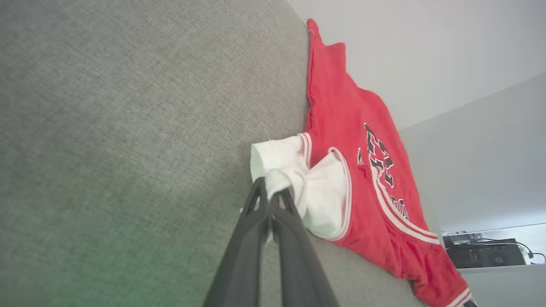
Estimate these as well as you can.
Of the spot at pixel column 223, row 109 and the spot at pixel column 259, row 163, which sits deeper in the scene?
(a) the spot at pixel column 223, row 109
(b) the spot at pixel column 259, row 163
a
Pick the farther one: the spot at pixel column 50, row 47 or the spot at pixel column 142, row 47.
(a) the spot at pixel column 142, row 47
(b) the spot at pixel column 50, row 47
a
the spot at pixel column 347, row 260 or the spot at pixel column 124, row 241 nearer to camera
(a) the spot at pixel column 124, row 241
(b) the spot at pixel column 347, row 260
a
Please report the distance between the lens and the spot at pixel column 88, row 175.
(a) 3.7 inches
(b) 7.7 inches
a
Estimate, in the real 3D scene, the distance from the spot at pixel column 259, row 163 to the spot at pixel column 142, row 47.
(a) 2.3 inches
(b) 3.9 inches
b
